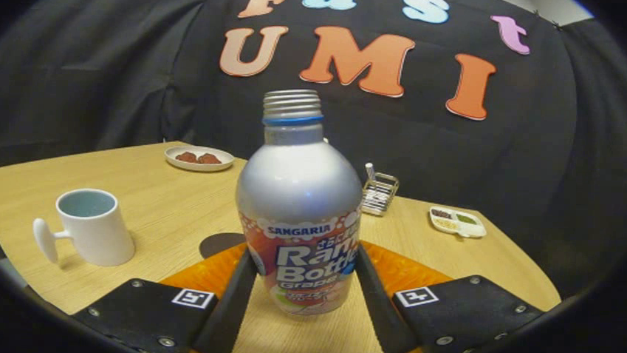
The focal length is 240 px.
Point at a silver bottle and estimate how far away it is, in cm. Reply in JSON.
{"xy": [300, 195], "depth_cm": 9.6}
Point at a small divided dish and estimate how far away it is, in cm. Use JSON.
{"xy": [457, 221], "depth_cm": 54.8}
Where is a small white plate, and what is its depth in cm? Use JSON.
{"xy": [199, 157], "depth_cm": 67.9}
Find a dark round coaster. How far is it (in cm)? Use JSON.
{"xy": [218, 243], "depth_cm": 32.9}
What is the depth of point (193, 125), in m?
1.000
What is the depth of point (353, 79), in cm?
80.2
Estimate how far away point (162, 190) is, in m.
0.453
